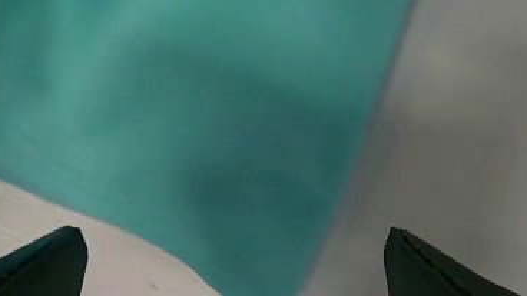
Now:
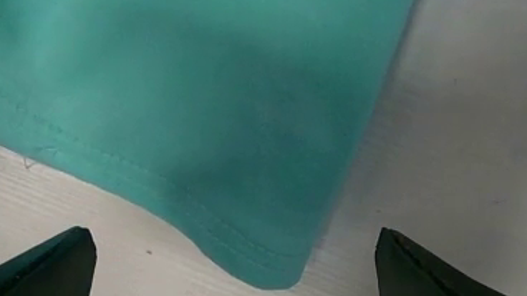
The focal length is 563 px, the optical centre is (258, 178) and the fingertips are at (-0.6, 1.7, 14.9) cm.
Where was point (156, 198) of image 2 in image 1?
[165, 234]
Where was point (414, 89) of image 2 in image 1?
[398, 121]
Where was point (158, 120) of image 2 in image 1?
[169, 162]
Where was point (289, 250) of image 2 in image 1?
[285, 276]
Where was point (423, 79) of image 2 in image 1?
[406, 112]
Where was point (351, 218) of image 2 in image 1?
[343, 243]
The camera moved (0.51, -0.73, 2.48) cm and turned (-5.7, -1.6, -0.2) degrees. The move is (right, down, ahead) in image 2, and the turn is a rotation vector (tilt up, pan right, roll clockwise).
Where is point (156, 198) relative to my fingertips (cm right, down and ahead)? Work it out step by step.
Match in image 1: (165, 234)
Lens distortion: small
Without the rotation = (165, 234) rotated by (5.7, 1.6, 0.2) degrees = (181, 177)
Shift in x = 181 - 156 = 25 px
Pixels from centre = 181 - 258 = -77 px
Depth = (focal length * move right - pixels from centre * move ahead) / shift = (563 * 0.51 - (-77) * 2.48) / 25 = (287.13 - (-190.96)) / 25 = 478.09 / 25 = 19.1 cm
Right of the camera = (x - centre x) * depth / focal length = (156 - 258) * 19.1 / 563 = -3.5 cm
Down from the camera = (y - centre y) * depth / focal length = (198 - 178) * 19.1 / 563 = 0.7 cm
From the fingertips = (right, down, depth) - fingertips = (-3.5, 0.7, 19.1) - (-0.6, 1.7, 14.9) = (-2.9, -1.0, 4.2) cm
Would closing now pinch that exact spot? no
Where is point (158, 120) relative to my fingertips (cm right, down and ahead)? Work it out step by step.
Match in image 1: (169, 162)
Lens distortion: small
Without the rotation = (169, 162) rotated by (5.7, 1.6, 0.2) degrees = (185, 105)
Shift in x = 185 - 158 = 27 px
Pixels from centre = 185 - 258 = -73 px
Depth = (focal length * move right - pixels from centre * move ahead) / shift = (563 * 0.51 - (-73) * 2.48) / 27 = (287.13 - (-181.04)) / 27 = 468.17 / 27 = 17.3 cm
Right of the camera = (x - centre x) * depth / focal length = (158 - 258) * 17.3 / 563 = -3.1 cm
Down from the camera = (y - centre y) * depth / focal length = (120 - 178) * 17.3 / 563 = -1.8 cm
From the fingertips = (right, down, depth) - fingertips = (-3.1, -1.8, 17.3) - (-0.6, 1.7, 14.9) = (-2.5, -3.5, 2.4) cm
Would closing now pinch that exact spot? no
